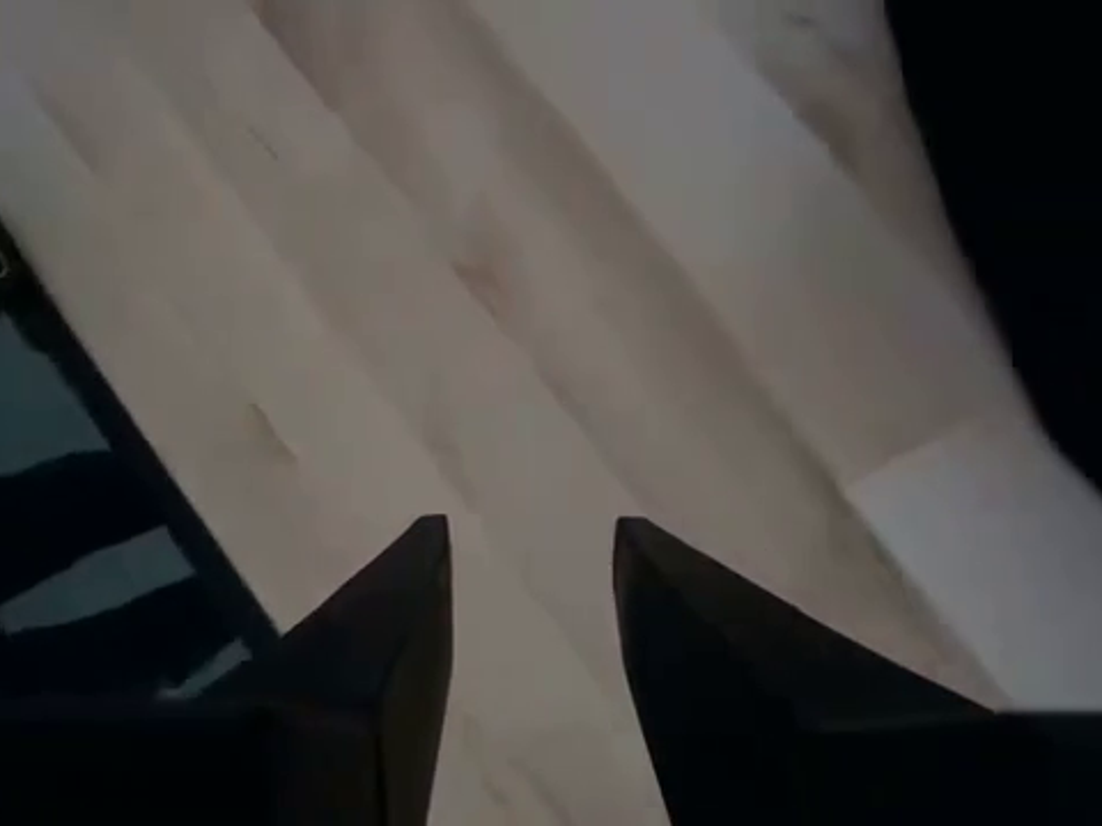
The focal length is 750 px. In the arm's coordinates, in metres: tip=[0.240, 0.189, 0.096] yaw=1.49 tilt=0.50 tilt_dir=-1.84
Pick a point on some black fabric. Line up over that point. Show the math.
Black fabric: at (1045, 81)
Spot straight below the gripper: (693, 393)
Gap right in the image ≈ 0.065 m
Gap up in the image ≈ 0.075 m
Image right, in the arm's axes = (cos(yaw), sin(yaw)) = (cos(1.49), sin(1.49)) = (0.081, 0.997)
Image up, in the arm's axes = (-sin(yaw), cos(yaw)) = (-0.997, 0.081)
Move = gap right × image right + gap up × image up = 0.065 × (0.081, 0.997) + 0.075 × (-0.997, 0.081) = (-0.070, 0.071) m
New position = tip + move = (0.240, 0.189) + (-0.070, 0.071) = (0.170, 0.260) m
Length of the move = √((-0.070)² + 0.071²) = 0.100 m
Lined up before the move (within 0.02 m)? 0.100 ≥ 0.02, so no
